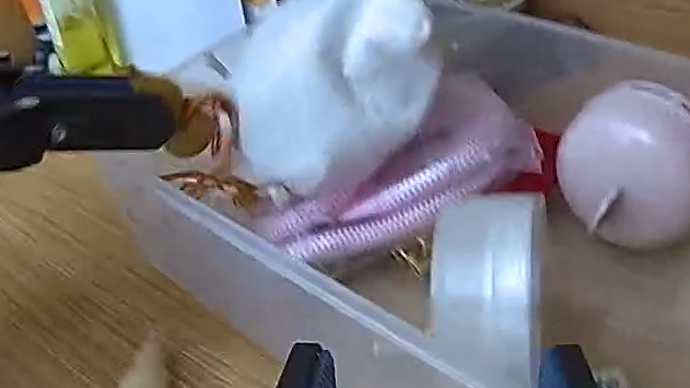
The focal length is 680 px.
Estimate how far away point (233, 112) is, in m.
0.236
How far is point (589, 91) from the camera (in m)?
0.273
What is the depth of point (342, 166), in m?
0.233
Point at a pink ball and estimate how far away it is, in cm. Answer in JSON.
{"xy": [639, 166], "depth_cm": 23.1}
